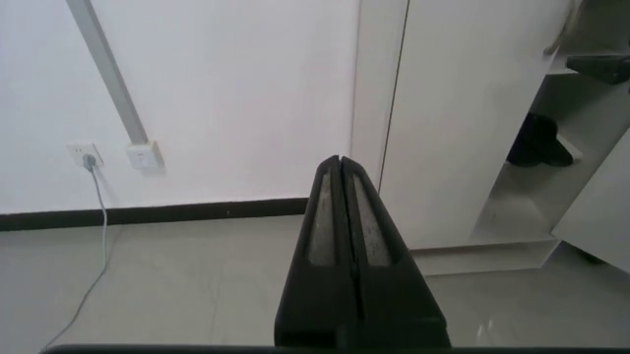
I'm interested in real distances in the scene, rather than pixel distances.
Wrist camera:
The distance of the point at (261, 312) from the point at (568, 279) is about 27.7 inches.
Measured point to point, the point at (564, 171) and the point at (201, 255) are 31.6 inches apart.
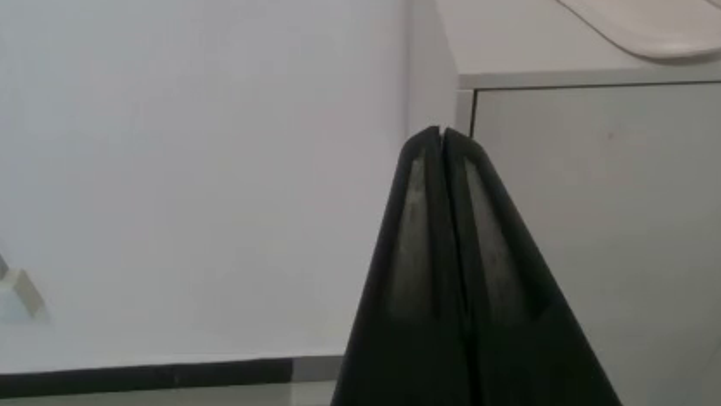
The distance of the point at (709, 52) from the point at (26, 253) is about 26.0 inches.
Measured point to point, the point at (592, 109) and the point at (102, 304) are 24.5 inches apart.
